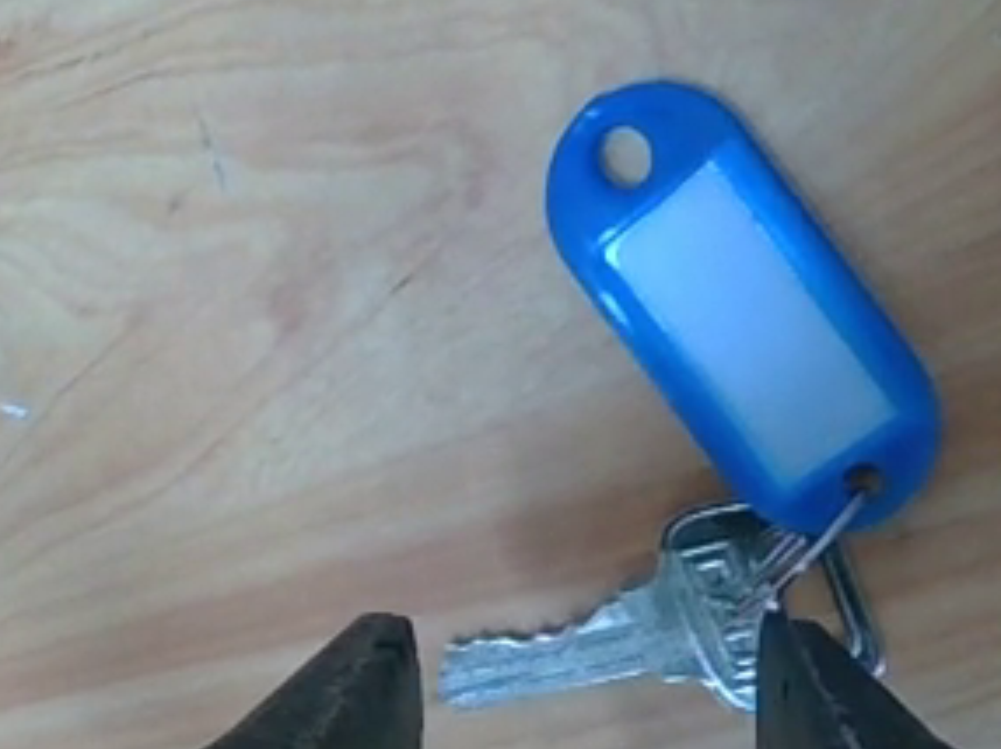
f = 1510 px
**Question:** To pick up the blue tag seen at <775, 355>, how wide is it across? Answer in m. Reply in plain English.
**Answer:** The estimated width of the blue tag seen at <775, 355> is 0.022 metres.

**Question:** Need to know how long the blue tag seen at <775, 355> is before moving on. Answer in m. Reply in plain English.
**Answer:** The maximum extent of the blue tag seen at <775, 355> is roughly 0.049 metres.

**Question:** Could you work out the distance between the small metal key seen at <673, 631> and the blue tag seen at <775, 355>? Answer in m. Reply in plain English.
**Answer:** The estimated distance from the blue tag seen at <775, 355> to the small metal key seen at <673, 631> is 0.034 metres.

